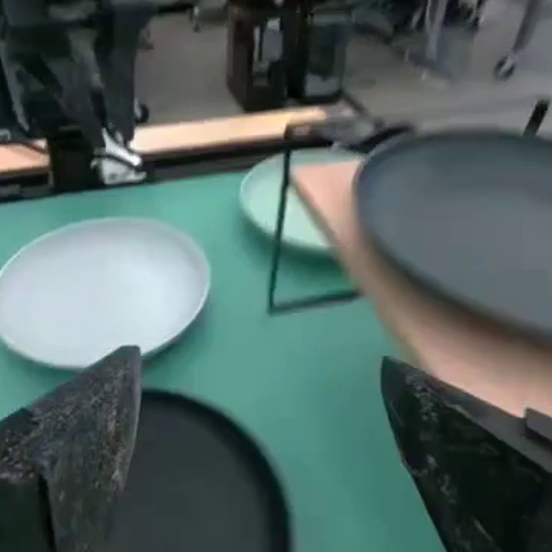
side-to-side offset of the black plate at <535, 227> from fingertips 182 mm to the right.
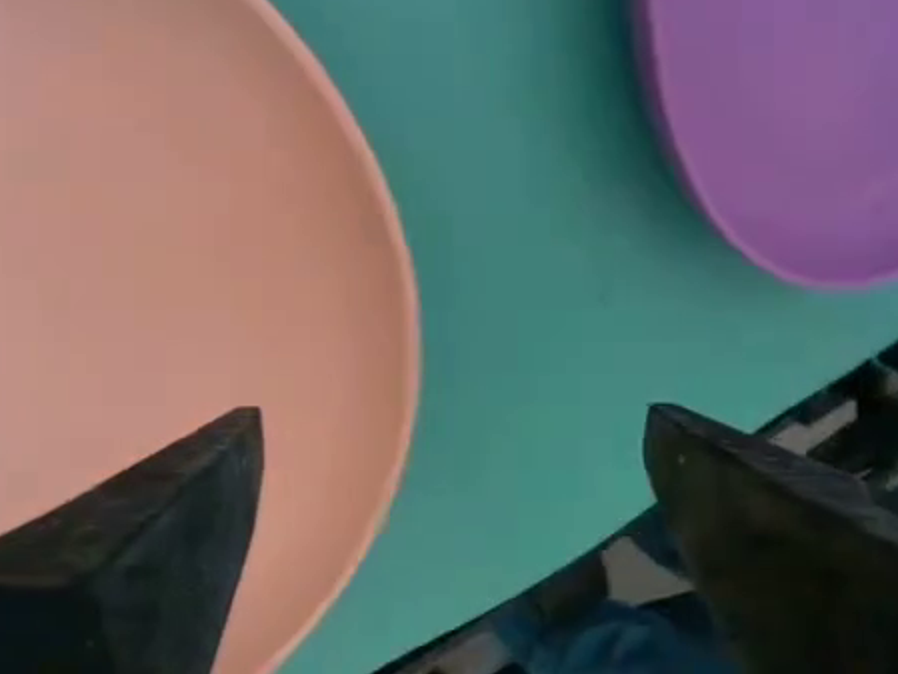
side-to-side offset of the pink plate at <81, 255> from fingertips 73 mm to the left.
